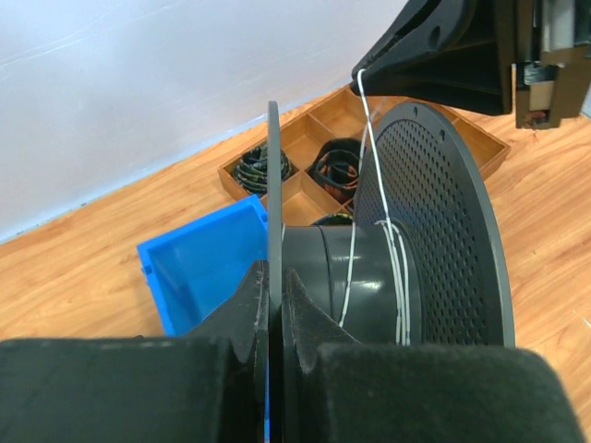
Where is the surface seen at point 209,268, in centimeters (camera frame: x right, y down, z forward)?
(-11.8, 6.3, 53.7)

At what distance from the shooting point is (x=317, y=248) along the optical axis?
0.576ft

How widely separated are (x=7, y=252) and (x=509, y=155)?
792mm

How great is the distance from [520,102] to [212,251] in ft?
1.36

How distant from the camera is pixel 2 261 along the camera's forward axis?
1.868 feet

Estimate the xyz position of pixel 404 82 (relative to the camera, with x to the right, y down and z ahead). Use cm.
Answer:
(5.3, -6.8, 19.9)

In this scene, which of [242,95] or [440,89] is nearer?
[440,89]

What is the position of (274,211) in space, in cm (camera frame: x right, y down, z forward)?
(-0.6, -0.3, 12.1)

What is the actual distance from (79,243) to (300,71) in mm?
448

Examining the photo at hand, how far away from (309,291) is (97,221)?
1.767 feet

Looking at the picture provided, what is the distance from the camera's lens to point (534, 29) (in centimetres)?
12.6

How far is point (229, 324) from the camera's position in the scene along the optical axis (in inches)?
3.50

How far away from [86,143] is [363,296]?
537mm

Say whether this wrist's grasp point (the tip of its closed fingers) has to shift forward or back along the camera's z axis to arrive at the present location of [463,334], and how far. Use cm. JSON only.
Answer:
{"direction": "back", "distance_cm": 1.9}

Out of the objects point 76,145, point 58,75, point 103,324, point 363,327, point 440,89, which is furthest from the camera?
point 76,145

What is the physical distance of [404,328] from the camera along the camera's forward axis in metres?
0.16

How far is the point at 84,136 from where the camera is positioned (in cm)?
55.3

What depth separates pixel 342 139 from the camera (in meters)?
0.56

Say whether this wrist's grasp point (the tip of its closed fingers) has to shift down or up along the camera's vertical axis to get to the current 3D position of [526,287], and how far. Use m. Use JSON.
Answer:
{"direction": "down", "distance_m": 0.066}

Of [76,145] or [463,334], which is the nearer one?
[463,334]

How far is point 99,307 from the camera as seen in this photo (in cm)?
52.7

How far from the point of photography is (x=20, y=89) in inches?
18.26

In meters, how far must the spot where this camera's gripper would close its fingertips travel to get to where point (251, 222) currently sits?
0.35

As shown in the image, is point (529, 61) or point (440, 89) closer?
point (529, 61)

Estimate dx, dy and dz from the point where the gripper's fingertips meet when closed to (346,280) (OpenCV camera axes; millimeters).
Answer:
(28, 4, 17)

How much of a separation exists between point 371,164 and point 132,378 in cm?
20.8

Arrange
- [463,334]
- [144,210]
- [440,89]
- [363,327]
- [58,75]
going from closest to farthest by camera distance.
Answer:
[463,334] < [363,327] < [440,89] < [58,75] < [144,210]
